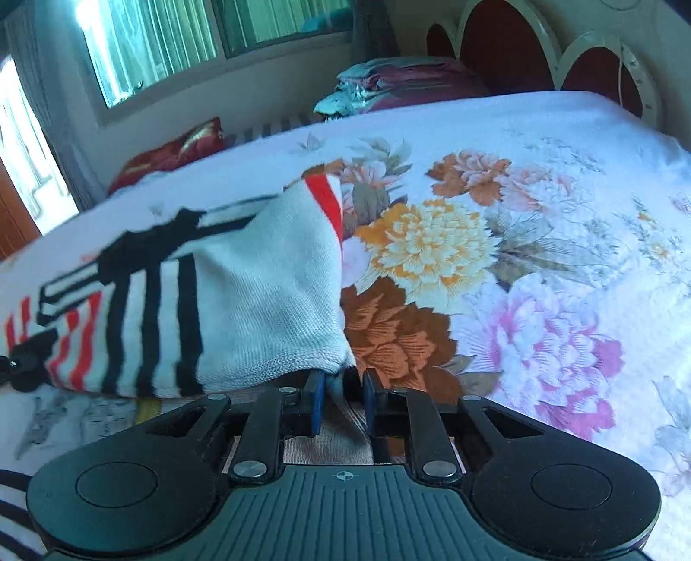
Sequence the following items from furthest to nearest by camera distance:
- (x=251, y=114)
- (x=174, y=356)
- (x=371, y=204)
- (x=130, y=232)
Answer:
(x=251, y=114) → (x=130, y=232) → (x=371, y=204) → (x=174, y=356)

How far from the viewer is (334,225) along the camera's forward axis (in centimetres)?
24.0

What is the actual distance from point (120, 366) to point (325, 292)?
0.535ft

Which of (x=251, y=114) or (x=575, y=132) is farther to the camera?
(x=251, y=114)

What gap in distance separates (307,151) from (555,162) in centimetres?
32.7

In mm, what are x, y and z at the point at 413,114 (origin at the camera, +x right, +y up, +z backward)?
(108, 292, -440)

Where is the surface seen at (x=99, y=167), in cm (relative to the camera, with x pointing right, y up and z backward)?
(-153.4, 82.0, -144.1)

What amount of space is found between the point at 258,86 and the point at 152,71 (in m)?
0.754

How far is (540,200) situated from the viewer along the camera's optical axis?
0.257 metres

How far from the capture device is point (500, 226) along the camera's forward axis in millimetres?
242

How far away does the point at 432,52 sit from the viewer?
1378 mm

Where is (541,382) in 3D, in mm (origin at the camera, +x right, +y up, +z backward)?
(111, -47, -153)

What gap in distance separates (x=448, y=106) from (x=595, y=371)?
0.458 meters

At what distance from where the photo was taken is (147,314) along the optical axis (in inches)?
8.93

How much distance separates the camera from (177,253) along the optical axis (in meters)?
0.294

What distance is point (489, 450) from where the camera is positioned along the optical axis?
0.201 ft

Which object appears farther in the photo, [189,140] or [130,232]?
[189,140]

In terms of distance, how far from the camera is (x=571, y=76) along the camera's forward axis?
0.628 m

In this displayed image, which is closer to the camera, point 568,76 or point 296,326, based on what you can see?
point 296,326

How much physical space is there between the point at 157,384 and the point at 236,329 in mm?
66

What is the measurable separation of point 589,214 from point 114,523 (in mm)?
356

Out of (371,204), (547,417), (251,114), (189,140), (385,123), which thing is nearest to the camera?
(547,417)

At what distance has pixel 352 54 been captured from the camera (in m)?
1.425
